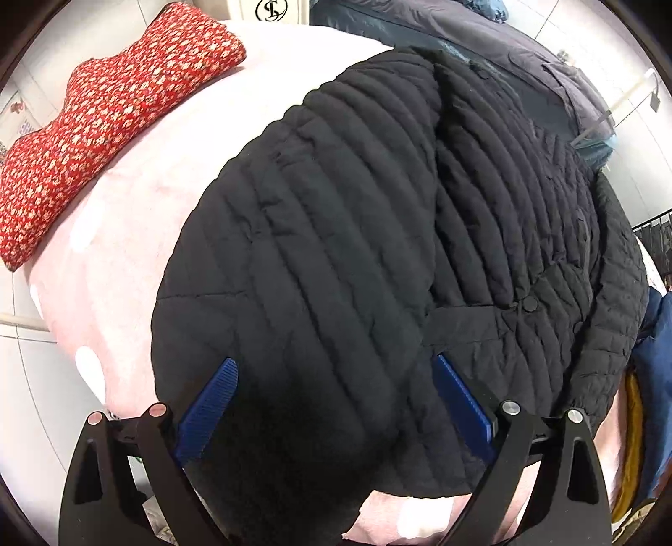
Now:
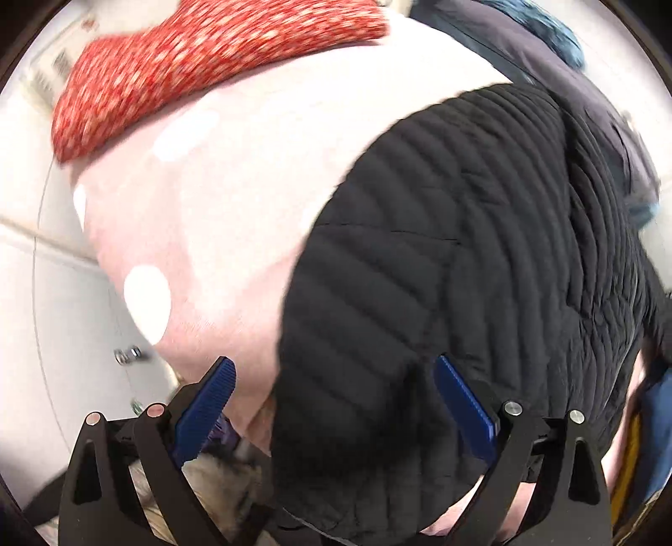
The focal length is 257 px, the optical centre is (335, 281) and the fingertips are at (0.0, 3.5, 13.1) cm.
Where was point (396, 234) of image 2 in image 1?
[199, 298]
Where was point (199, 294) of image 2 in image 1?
[114, 363]
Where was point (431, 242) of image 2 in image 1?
[222, 299]
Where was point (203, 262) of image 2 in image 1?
[112, 337]
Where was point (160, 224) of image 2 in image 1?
[84, 309]
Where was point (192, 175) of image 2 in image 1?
[94, 263]
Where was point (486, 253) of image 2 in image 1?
[266, 297]
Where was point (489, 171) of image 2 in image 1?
[290, 193]
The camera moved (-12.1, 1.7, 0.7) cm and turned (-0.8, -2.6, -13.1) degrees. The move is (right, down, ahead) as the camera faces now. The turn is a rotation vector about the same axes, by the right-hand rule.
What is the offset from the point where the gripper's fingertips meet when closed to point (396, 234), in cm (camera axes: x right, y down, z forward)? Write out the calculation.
In image 1: (199, 298)
Lens distortion: too large to triangulate
Estimated depth: about 15.2 cm
Right of the camera: about 3.7 cm
Down from the camera: about -2.9 cm
Offset = (right, down, depth) - fingertips = (3.7, -2.9, 15.2) - (0.0, 3.5, 13.1) = (3.7, -6.4, 2.1) cm
Between the fingers? no
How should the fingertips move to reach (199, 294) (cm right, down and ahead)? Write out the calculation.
In image 1: (114, 363)
Lens distortion: too large to triangulate
Estimated depth: about 18.3 cm
Right of the camera: about -10.7 cm
Down from the camera: about 1.0 cm
Offset = (right, down, depth) - fingertips = (-10.7, 1.0, 18.3) - (0.0, 3.5, 13.1) = (-10.7, -2.5, 5.2) cm
Between the fingers? no
